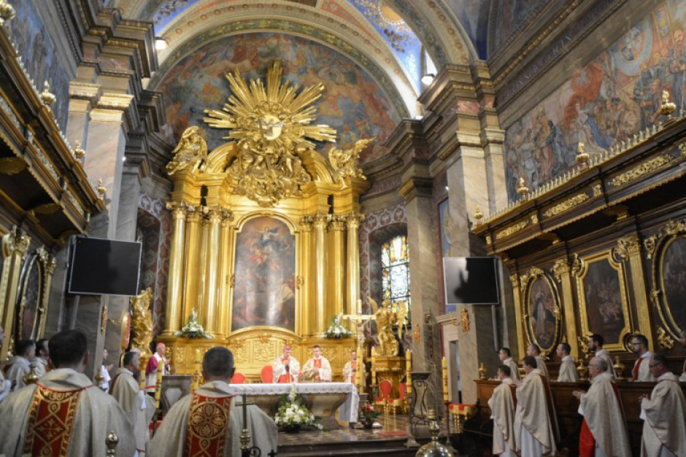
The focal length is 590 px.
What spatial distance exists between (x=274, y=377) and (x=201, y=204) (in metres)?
6.27

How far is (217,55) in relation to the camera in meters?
16.3

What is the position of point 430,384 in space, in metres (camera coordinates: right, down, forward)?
(1.65, 2.96, 11.21)

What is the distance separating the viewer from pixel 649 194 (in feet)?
23.0

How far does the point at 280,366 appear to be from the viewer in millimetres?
12297

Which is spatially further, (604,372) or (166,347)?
(166,347)

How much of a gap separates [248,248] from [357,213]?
10.8ft

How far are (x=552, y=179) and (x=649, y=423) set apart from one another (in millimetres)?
5288

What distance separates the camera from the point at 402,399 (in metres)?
13.9

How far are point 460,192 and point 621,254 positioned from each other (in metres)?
4.14

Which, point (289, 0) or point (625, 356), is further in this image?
point (289, 0)

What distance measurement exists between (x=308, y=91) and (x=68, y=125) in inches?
338

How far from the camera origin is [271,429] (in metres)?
3.45

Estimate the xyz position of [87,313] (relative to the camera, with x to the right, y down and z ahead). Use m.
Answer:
(-3.95, 1.32, 9.17)

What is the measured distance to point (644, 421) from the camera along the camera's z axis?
5879 mm

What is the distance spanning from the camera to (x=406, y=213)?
15891mm

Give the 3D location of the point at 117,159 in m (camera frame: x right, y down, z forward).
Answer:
(-3.84, -1.18, 10.08)

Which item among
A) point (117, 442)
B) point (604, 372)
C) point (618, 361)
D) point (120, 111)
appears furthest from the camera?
point (120, 111)

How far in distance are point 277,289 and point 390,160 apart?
4.83 metres

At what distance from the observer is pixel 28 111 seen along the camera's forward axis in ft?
18.8

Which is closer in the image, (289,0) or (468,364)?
(468,364)

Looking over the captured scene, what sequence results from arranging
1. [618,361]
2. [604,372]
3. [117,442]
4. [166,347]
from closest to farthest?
[117,442]
[604,372]
[618,361]
[166,347]

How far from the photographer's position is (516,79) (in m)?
11.2
